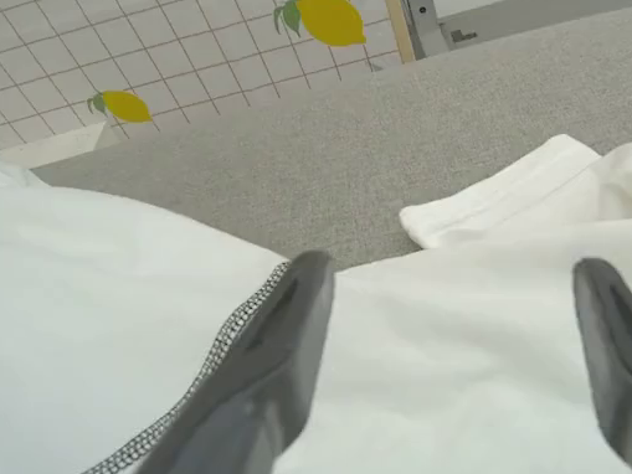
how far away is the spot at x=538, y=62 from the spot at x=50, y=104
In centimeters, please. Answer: Approximately 82.1 centimeters.
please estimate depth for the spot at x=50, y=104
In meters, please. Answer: Around 0.979 meters.
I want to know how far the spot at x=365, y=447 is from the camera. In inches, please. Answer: The camera is 7.8 inches from the spot at x=365, y=447.
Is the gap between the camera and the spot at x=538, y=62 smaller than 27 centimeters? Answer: No.
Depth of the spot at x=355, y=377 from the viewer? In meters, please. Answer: It's roughly 0.214 meters from the lens.
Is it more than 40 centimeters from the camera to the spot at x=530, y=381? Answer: No.
